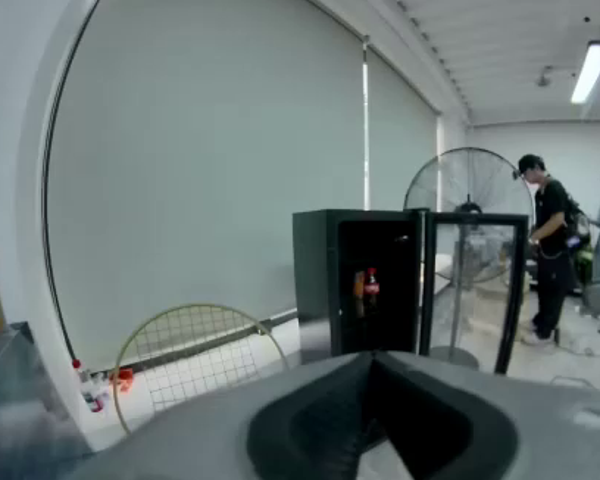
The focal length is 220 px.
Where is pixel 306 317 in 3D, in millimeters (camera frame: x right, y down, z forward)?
(18, 305, 866)

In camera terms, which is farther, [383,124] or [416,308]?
[383,124]

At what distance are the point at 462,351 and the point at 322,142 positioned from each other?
4.612 feet

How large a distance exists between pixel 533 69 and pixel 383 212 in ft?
10.362

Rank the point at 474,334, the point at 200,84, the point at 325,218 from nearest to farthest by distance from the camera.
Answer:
the point at 325,218 → the point at 474,334 → the point at 200,84

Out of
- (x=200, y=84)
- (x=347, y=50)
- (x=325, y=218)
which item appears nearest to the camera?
(x=325, y=218)

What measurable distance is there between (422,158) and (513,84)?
185.8 cm

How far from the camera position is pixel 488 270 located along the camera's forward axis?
626mm

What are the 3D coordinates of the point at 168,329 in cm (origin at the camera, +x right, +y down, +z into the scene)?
(-59.4, 37.9, 93.4)

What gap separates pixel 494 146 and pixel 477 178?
3149 millimetres

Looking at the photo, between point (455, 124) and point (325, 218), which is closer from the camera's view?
point (325, 218)

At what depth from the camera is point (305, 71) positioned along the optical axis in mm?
1223

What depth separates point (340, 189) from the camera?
1.488 metres

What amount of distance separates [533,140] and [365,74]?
3.191 meters

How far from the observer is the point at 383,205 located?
5.885ft

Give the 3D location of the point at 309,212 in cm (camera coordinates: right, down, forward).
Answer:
(3.1, -9.2, 75.6)

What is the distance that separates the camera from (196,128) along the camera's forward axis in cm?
94.1

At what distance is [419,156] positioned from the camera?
86.26 inches

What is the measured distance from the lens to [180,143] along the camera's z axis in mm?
913

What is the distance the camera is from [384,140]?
69.40 inches

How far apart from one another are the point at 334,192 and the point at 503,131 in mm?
3659

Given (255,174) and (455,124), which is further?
(455,124)

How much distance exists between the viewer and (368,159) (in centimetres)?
164.7
